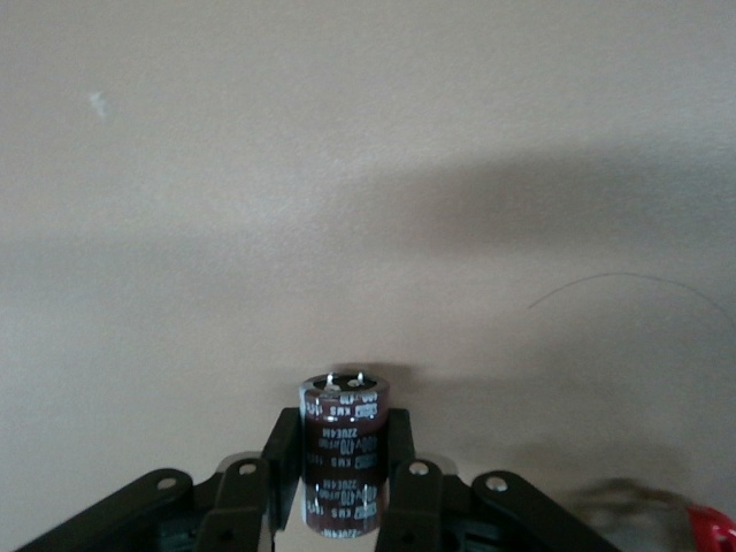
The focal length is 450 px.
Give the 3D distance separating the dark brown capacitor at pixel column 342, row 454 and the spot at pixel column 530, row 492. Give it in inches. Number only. 2.2
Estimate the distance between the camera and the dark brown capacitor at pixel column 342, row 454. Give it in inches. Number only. 5.4
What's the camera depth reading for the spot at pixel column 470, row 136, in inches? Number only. 5.8
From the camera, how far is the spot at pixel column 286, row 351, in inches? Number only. 6.8
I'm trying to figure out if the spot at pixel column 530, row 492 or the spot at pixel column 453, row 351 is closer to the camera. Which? spot at pixel column 530, row 492
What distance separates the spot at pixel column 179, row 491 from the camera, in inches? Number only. 4.2
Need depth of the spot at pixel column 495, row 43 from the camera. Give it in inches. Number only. 5.5
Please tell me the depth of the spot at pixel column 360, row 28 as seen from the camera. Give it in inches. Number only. 5.8
